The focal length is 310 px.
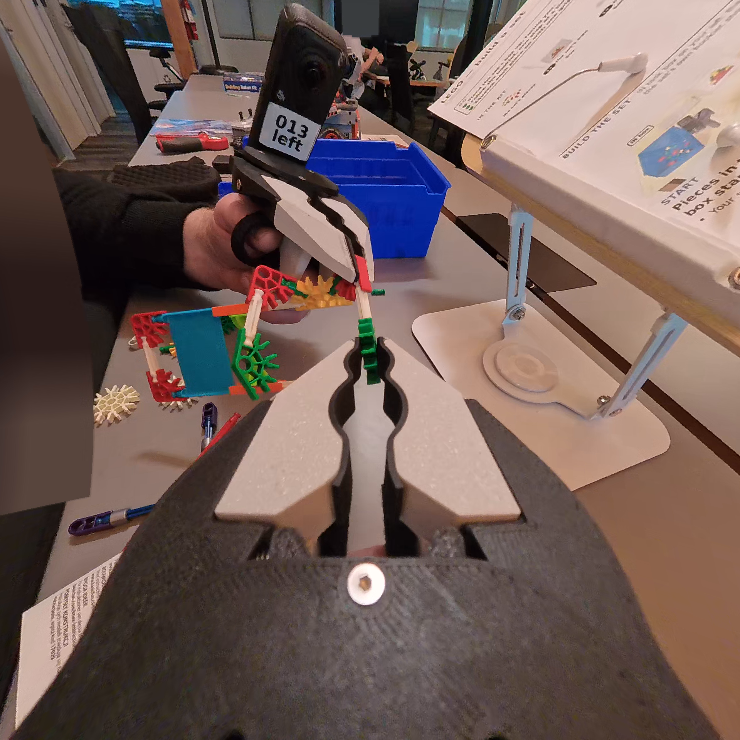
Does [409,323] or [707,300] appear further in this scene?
[409,323]

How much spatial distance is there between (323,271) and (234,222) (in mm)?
70

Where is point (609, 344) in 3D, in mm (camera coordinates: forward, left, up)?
(360, -278, 30)

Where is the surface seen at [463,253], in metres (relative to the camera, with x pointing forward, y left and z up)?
(0.490, -0.148, 0.184)

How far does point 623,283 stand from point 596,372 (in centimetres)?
22.9

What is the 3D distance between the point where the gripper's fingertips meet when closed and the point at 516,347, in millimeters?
238

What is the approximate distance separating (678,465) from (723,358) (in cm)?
19.5

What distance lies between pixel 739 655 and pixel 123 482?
40.4cm

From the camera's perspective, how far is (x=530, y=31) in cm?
27.8

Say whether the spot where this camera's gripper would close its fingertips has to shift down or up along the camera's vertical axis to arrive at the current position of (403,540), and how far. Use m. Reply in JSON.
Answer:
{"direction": "down", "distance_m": 0.130}

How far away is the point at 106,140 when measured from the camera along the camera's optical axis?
11.663 feet

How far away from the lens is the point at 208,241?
0.875 feet

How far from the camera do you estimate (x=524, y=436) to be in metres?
0.267

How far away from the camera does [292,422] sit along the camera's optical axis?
86mm

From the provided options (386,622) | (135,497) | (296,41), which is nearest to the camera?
(386,622)

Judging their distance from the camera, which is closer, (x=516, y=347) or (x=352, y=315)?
(x=516, y=347)

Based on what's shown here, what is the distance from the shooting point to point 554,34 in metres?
0.256

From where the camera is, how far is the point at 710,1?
0.182 m

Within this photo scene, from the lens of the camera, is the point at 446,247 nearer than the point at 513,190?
No

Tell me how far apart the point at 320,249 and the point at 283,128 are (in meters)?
0.137

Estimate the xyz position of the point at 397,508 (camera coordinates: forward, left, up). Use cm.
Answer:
(7.6, -0.7, -3.4)

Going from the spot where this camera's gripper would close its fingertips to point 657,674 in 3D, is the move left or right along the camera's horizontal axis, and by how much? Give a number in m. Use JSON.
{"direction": "right", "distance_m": 0.040}

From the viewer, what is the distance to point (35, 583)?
0.592 ft

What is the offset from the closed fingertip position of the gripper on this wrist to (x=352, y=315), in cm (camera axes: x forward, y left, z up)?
(21.9, 2.2, 5.1)

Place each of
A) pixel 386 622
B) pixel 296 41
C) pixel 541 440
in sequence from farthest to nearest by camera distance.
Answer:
1. pixel 541 440
2. pixel 296 41
3. pixel 386 622

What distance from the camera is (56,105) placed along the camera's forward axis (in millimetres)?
3135

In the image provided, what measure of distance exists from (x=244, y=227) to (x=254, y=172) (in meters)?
0.036
